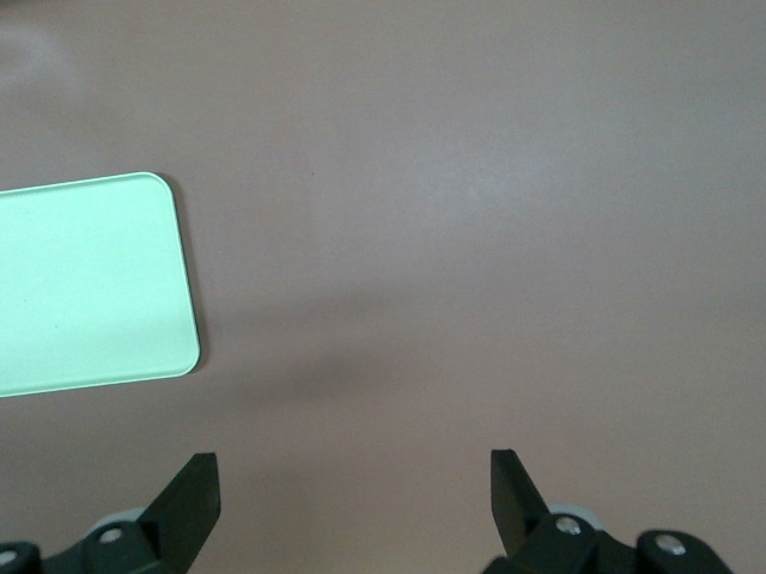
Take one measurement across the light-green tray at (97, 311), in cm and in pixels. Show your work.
Physical size: about 26.7 cm
Edges: (77, 182), (101, 384)
Size in the image = sqrt((101 - 77)^2 + (384 - 182)^2) = 203 px
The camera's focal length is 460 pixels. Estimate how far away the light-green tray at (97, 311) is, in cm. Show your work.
Distance = focal length * physical size / size in the image = 460 * 26.7 / 203 = 60.5 cm
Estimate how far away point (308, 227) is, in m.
0.584
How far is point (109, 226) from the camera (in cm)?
59.1
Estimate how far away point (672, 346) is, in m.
0.584
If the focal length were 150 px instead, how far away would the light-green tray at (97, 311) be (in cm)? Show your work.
Distance = focal length * physical size / size in the image = 150 * 26.7 / 203 = 19.7 cm
